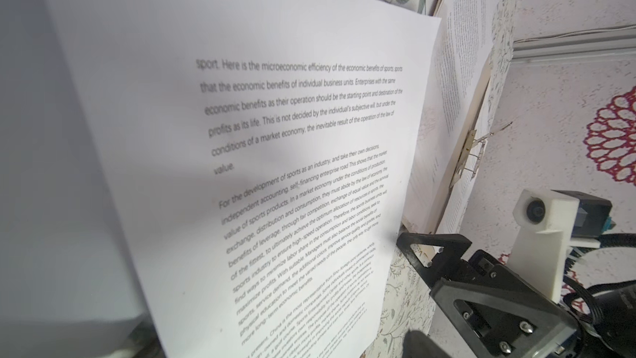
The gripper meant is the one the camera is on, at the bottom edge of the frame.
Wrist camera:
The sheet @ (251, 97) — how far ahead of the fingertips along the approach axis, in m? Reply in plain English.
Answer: Only counting the approach direction, the sheet @ (251, 97) is forward of the fingertip plane by 0.044 m.
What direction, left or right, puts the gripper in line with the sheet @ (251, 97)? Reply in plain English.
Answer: From the hand's current position, the sheet @ (251, 97) is to the left.
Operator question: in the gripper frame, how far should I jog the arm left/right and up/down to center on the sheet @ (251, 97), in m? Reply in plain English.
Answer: In the gripper frame, pointing the fingers straight at the sheet @ (251, 97) calls for a shift of 0.015 m to the left and 0.079 m up.
